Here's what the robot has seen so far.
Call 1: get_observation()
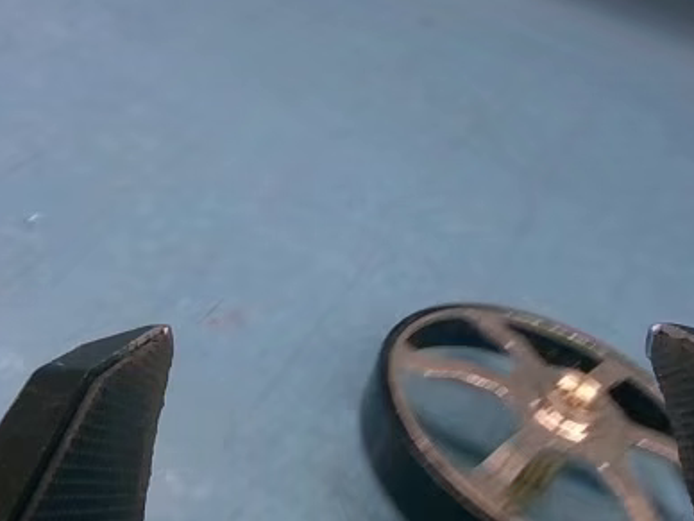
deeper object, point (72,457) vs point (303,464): point (303,464)
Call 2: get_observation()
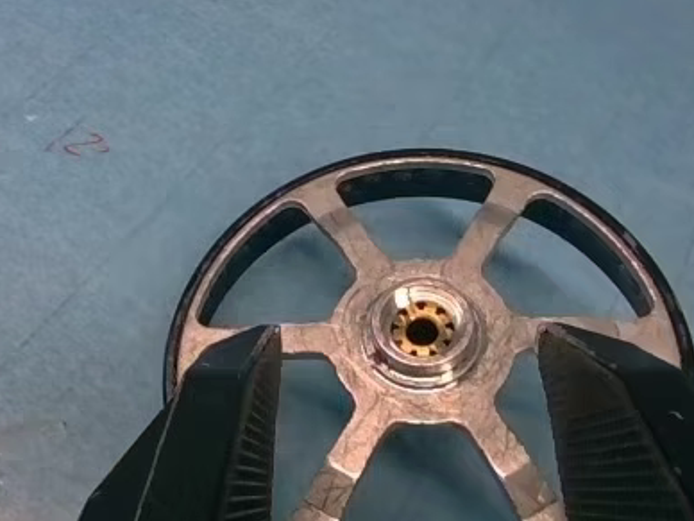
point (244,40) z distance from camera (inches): 7.8
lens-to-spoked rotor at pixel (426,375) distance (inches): 4.5
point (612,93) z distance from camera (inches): 9.0
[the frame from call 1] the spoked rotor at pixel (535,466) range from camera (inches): 6.9
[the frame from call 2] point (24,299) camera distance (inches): 5.6
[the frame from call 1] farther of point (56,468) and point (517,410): point (517,410)
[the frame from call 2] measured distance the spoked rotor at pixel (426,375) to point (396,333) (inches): 0.4
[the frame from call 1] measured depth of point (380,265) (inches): 9.3
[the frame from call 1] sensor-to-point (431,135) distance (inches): 12.0
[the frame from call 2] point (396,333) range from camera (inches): 4.6
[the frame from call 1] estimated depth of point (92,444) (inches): 2.9
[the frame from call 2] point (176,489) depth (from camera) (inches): 2.6
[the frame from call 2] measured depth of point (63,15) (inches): 7.3
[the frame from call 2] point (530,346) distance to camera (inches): 4.4
